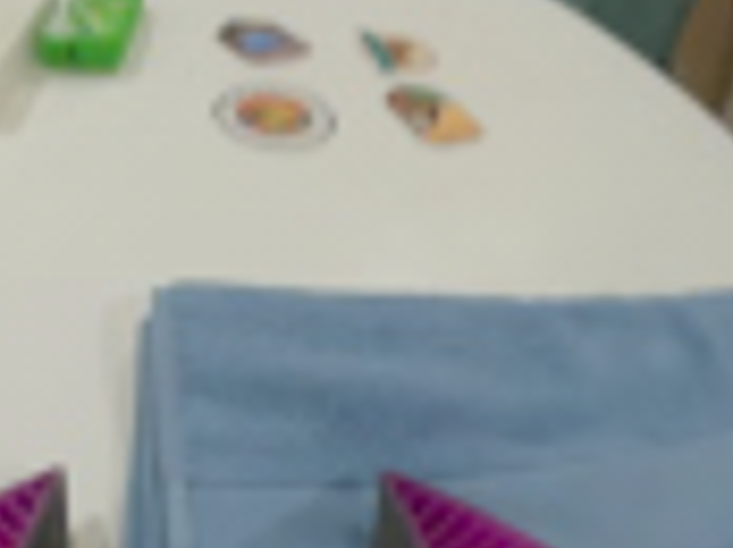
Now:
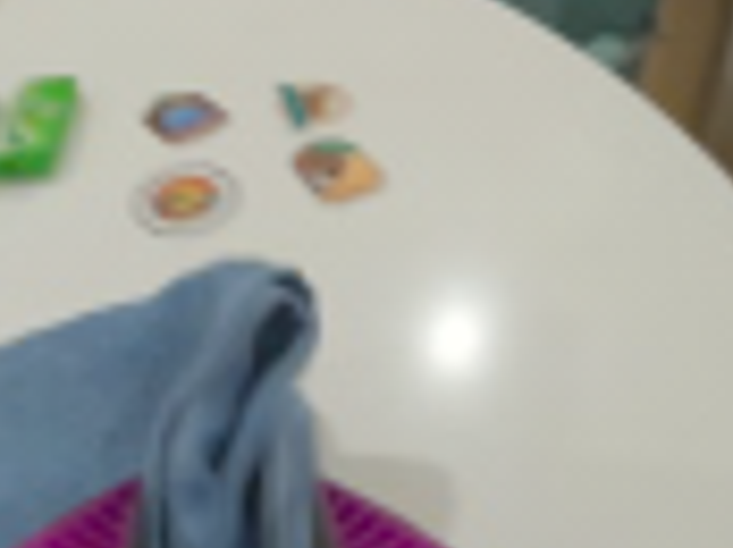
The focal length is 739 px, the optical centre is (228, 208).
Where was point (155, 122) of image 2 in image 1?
[231, 40]
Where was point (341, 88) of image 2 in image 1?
[426, 45]
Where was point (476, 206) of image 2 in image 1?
[575, 172]
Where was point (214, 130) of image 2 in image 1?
[297, 59]
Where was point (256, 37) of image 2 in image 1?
out of view
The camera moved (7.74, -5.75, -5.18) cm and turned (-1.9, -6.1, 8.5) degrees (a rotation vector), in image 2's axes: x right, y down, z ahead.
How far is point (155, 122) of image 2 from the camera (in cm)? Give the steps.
Match in image 1: (231, 40)
Lens distortion: small
With the camera's turn undone = (231, 40) rotated by (1.9, 6.1, -8.5) degrees = (283, 9)
Disparity in x = 283 - 155 = 128 px
Pixels from centre = 283 - 228 = 55 px
Depth = (focal length × move right - pixels from centre × move ahead) / disparity = (739 × 7.74 - 55 × (-5.18)) / 128 = (5719.86 - (-284.9)) / 128 = 6004.76 / 128 = 46.9 cm
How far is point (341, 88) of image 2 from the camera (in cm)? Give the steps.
Match in image 1: (426, 45)
Lens distortion: too large to triangulate
Estimated depth ≈ 47.7 cm
